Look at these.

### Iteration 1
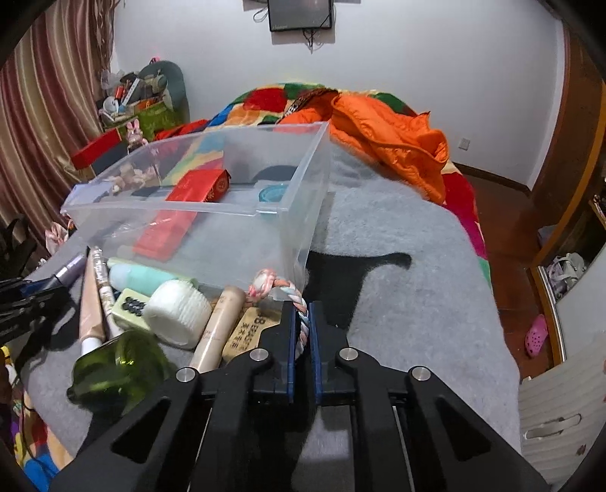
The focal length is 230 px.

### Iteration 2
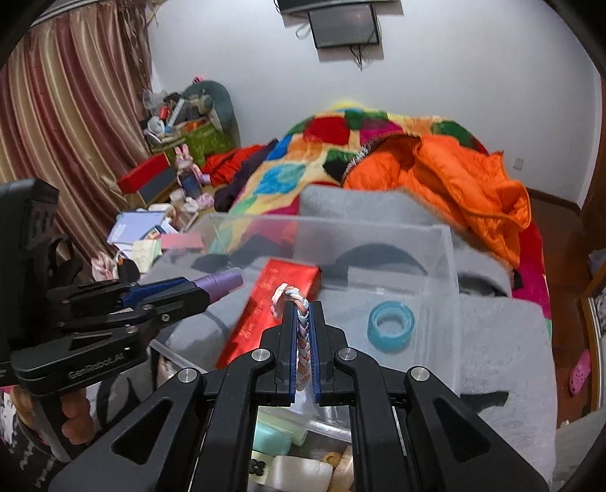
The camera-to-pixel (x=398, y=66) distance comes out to 100.6 cm.
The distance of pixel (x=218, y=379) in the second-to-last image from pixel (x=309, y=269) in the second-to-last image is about 11.5 cm.
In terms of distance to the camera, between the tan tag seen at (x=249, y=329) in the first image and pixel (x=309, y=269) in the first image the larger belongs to pixel (x=309, y=269) in the first image.
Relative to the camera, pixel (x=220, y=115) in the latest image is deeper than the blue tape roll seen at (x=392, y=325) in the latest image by 131.3 cm.
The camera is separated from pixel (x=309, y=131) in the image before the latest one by 21.4 cm.
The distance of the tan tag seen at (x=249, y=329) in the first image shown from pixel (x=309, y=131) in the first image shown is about 19.2 cm.
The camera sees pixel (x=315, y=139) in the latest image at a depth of 67.2 cm.
